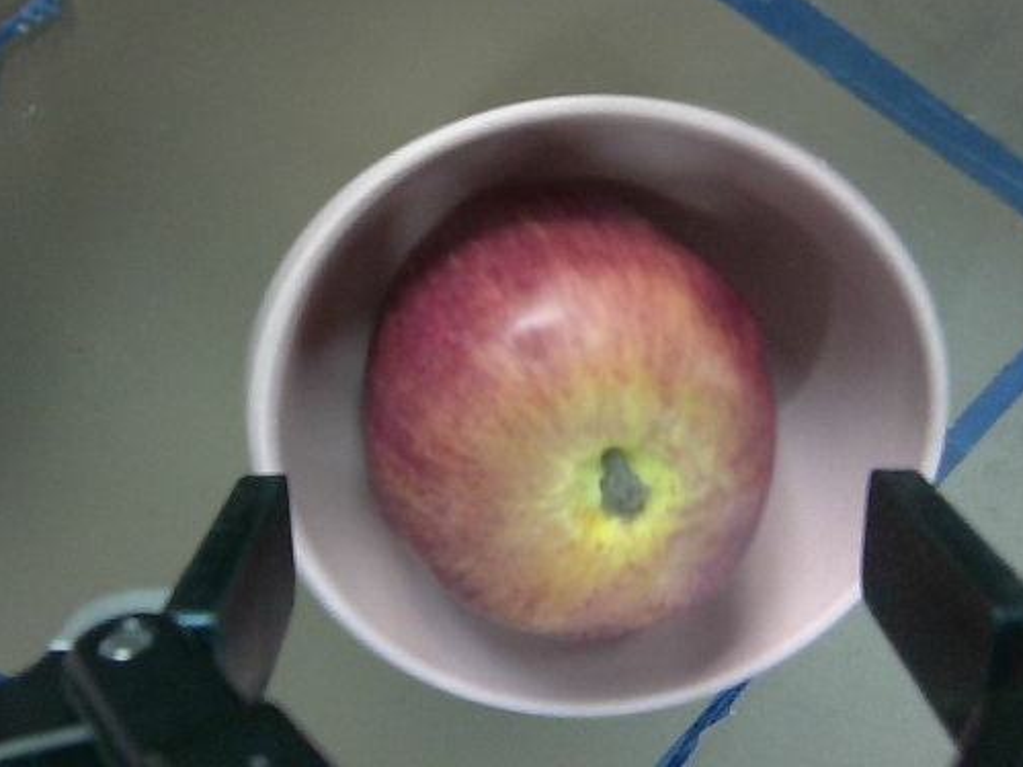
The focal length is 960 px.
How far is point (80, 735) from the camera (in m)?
0.09
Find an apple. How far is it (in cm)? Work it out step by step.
Location: (573, 402)
Edges: (568, 189), (568, 638)
Apparent size = 638 - 189 = 449 px
Physical size ≈ 8.5 cm
Distance from the camera = focal length × physical size / apparent size = 960 × 8.5 / 449 = 18.2 cm
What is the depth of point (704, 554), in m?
0.17
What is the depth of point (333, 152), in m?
0.20
